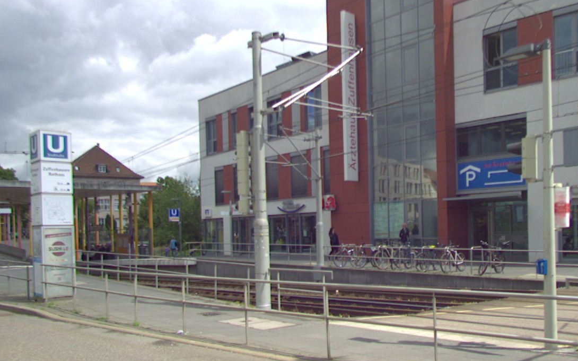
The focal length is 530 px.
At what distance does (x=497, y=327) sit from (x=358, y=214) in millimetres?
19976

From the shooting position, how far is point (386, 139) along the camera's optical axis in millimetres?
28075

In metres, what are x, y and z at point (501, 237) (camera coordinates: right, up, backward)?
(10.20, -2.61, -24.64)

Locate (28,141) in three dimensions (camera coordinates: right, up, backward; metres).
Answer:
(-6.33, 0.89, -13.41)

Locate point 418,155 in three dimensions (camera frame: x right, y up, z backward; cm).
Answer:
(652, 120, -2640)

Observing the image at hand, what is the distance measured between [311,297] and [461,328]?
9.07 meters

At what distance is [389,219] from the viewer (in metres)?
27.6

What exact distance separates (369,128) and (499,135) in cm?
717

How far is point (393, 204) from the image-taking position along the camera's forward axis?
27.4 metres

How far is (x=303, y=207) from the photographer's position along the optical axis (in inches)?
1332

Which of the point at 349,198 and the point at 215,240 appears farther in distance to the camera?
the point at 215,240

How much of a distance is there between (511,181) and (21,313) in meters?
20.0

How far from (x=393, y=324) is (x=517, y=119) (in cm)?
1687

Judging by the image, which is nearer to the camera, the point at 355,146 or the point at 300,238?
the point at 355,146

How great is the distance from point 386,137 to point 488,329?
65.6ft

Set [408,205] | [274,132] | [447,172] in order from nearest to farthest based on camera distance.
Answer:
[447,172], [408,205], [274,132]

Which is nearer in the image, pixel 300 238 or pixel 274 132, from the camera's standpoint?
pixel 300 238

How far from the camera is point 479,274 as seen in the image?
61.6 ft

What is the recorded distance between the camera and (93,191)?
3703cm

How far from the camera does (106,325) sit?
32.1 feet

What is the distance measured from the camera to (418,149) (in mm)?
26432

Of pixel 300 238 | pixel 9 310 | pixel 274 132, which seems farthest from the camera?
pixel 274 132

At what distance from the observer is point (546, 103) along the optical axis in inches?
274
